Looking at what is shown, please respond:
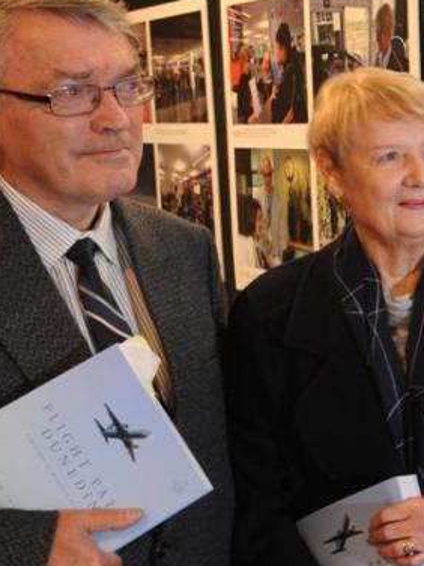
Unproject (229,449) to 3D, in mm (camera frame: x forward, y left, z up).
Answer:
(1574, -29, -268)

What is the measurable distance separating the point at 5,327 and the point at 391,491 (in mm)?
584

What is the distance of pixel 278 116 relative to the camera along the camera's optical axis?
2.79 metres

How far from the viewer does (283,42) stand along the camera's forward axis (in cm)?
272

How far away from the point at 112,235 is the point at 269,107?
1.39m

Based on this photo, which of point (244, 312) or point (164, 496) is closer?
point (164, 496)

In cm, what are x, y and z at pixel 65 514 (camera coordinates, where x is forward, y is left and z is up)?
(129, 19, -30)

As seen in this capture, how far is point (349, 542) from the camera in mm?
1427

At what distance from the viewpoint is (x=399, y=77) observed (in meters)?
1.52

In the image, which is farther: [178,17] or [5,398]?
[178,17]

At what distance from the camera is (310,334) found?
1509 millimetres

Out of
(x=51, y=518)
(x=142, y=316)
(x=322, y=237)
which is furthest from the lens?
(x=322, y=237)

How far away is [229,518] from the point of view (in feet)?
5.11

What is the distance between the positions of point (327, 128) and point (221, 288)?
0.34m

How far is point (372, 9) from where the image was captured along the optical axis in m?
2.38

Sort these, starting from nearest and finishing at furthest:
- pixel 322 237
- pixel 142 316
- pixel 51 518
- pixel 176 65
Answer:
pixel 51 518, pixel 142 316, pixel 322 237, pixel 176 65

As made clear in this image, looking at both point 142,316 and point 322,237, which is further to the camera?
point 322,237

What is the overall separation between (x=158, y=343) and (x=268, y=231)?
1.50m

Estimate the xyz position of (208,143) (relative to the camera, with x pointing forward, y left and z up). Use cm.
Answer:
(317, 1, 46)

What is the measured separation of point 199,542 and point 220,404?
0.21 metres

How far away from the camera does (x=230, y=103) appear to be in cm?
301

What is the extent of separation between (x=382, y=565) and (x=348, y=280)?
0.43 meters

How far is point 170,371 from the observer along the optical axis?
148 centimetres
